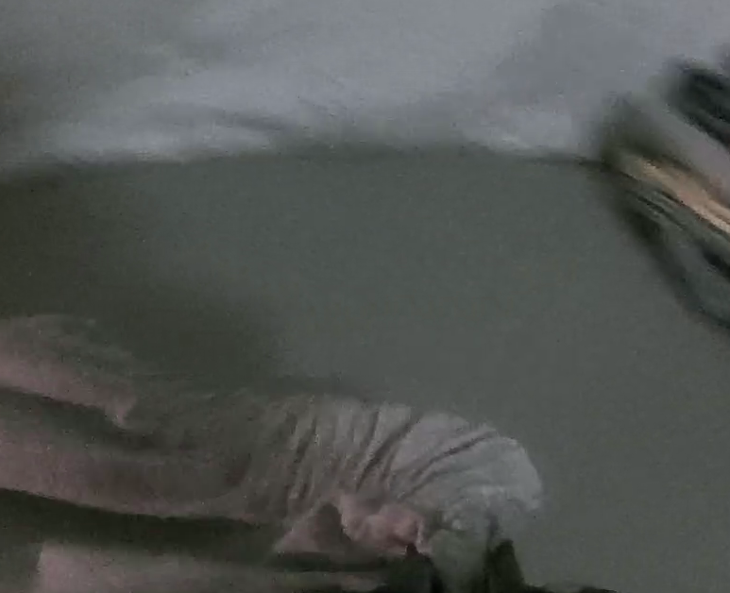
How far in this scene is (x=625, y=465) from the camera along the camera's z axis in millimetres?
300

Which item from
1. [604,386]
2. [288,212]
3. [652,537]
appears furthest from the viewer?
[288,212]

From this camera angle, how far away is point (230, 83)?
48.9 centimetres

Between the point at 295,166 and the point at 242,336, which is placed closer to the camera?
the point at 242,336

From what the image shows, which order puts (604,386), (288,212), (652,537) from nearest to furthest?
(652,537) < (604,386) < (288,212)

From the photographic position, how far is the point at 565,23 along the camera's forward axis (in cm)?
48.8

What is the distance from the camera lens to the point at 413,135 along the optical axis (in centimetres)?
52.7

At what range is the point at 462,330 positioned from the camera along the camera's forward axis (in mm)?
367

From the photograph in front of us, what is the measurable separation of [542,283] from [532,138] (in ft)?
0.587

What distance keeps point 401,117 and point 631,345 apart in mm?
249

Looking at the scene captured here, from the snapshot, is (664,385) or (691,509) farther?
(664,385)

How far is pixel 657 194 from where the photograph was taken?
1.550ft

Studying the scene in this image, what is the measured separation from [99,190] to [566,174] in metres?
0.356

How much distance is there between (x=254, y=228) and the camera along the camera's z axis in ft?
1.435

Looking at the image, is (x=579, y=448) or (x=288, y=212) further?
(x=288, y=212)

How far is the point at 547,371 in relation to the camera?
347 millimetres

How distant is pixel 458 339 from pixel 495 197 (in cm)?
16.5

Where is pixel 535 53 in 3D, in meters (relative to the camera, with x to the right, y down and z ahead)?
(0.123, -0.186, 0.500)

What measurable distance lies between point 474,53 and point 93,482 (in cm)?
40.2

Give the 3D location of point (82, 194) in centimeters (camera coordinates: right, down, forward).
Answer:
(-20.6, -7.7, 48.1)

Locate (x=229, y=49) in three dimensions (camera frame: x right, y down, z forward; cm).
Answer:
(-9.9, -17.5, 47.4)

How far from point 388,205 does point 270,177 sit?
0.090 meters

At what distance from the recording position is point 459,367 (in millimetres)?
343
